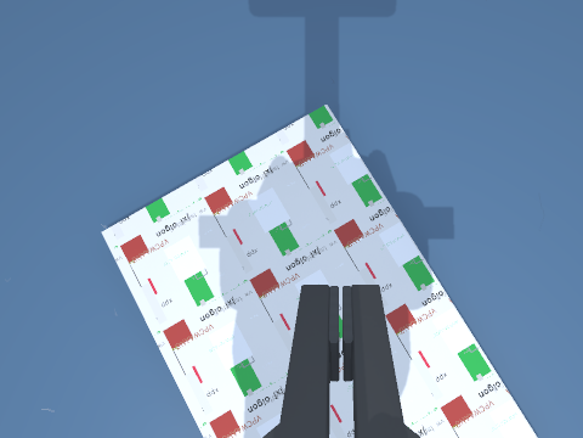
* **the book seen at (252,269) camera range:** 25.5 cm
* **viewer distance to the spot at (9,18):** 31.2 cm
* **the spot at (476,107) depth (from camera):** 26.7 cm
* **the spot at (236,184) distance from lens:** 26.5 cm
* **Euclidean the spot at (537,28)–the book seen at (252,269):** 23.2 cm
* **depth reading for the spot at (531,231):** 25.1 cm
